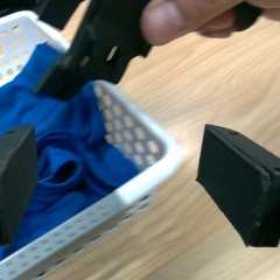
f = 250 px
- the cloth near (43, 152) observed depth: 17 centimeters
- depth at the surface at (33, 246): 11 centimeters
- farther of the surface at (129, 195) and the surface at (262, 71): the surface at (262, 71)
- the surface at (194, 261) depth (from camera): 18 centimeters
